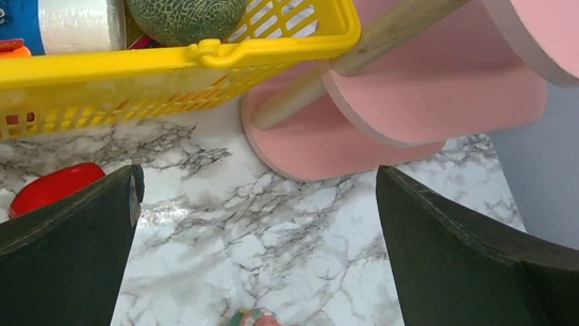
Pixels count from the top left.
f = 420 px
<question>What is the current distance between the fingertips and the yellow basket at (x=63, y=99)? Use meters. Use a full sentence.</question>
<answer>Distance from the claw tips to the yellow basket is estimated at 0.23 metres.</answer>
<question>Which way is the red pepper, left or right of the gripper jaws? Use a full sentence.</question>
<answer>To center on the red pepper, the arm must translate left.</answer>
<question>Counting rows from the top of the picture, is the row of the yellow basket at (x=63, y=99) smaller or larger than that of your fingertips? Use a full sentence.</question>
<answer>The row number is smaller for the yellow basket at (x=63, y=99).</answer>
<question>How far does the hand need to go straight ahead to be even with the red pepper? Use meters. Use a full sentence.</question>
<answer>Only counting the approach direction, the red pepper is forward of the fingertip plane by 0.11 metres.</answer>
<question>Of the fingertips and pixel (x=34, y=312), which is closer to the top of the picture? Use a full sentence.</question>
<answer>The fingertips are closer to the top edge than pixel (x=34, y=312).</answer>
